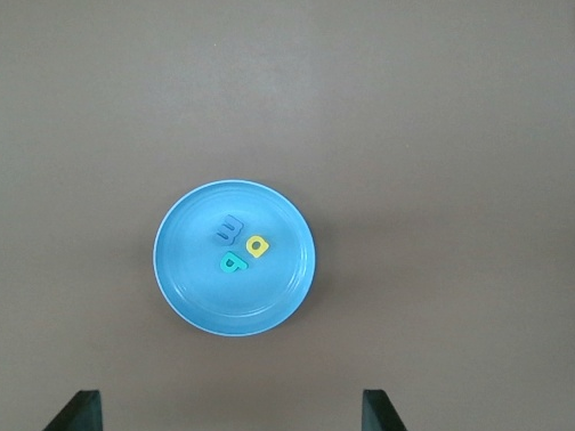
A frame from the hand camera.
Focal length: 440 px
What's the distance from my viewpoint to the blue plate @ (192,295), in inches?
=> Relative to the camera, the blue plate @ (192,295) sits at a depth of 21.8in.
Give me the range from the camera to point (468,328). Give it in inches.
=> Measured from the camera, point (468,328) is 23.4in away.
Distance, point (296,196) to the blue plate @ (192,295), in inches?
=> The estimated distance from the blue plate @ (192,295) to point (296,196) is 7.1in.
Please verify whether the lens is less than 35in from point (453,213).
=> Yes
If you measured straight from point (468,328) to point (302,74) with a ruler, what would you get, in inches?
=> The Euclidean distance from point (468,328) to point (302,74) measures 15.4in.
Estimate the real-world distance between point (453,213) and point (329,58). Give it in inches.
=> The estimated distance from point (329,58) to point (453,213) is 9.7in.
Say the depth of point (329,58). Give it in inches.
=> The estimated depth of point (329,58) from the camera is 20.9in.
